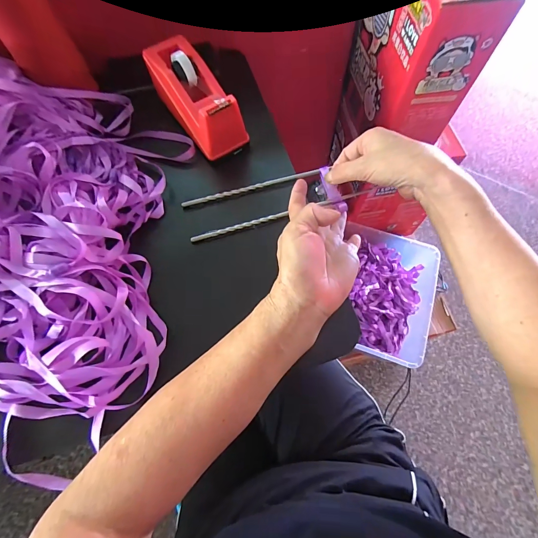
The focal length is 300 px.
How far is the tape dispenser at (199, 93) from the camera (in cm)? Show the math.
Edge pixels: (156, 43), (238, 149)
Real size: about 16.5 cm
Apparent size = sqrt((238 - 156)^2 + (149 - 43)^2) = 134 px
Distance = focal length * real size / apparent size = 300 * 16.5 / 134 = 36.9 cm
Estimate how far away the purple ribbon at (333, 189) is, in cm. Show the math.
Edge pixels: (321, 167), (343, 213)
Real size: about 6.1 cm
Apparent size = sqrt((343 - 321)^2 + (213 - 167)^2) = 51 px
Distance = focal length * real size / apparent size = 300 * 6.1 / 51 = 35.9 cm
